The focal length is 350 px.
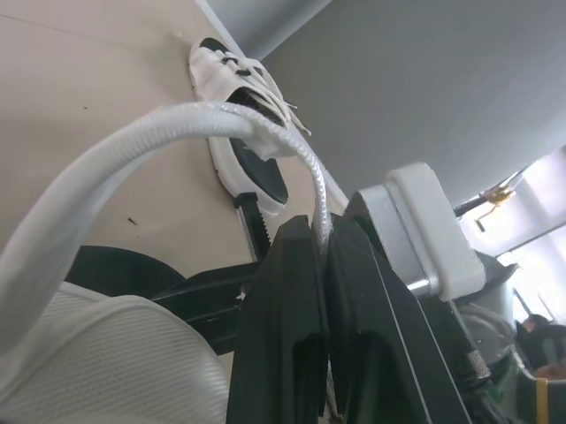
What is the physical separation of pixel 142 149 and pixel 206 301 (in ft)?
0.253

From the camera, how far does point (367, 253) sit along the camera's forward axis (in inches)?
2.85

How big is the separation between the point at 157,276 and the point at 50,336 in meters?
0.101

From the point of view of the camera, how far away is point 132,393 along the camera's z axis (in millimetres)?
83

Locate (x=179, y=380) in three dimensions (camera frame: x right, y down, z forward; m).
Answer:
(-0.028, 0.045, 0.091)

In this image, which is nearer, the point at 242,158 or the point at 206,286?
the point at 206,286

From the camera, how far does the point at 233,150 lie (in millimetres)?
322

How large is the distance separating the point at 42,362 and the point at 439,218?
0.112 metres

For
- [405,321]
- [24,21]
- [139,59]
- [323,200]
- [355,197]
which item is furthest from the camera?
[139,59]

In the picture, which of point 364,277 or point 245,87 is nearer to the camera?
point 364,277

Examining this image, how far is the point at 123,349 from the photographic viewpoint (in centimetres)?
8.6

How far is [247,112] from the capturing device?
73 millimetres

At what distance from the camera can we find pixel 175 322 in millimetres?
98

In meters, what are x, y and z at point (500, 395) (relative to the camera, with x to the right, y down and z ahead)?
(0.185, 0.159, 0.294)

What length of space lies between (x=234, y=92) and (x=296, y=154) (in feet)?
1.041

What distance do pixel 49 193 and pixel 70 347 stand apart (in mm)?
40

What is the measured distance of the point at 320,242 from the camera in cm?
8.1

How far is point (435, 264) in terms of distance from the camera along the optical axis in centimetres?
10.4

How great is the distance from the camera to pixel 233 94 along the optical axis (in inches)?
14.48

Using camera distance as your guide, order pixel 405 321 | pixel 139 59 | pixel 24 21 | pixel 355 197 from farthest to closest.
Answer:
1. pixel 139 59
2. pixel 24 21
3. pixel 355 197
4. pixel 405 321

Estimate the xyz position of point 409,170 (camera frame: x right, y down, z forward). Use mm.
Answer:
(42, -14, 117)

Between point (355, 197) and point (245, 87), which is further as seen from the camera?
point (245, 87)
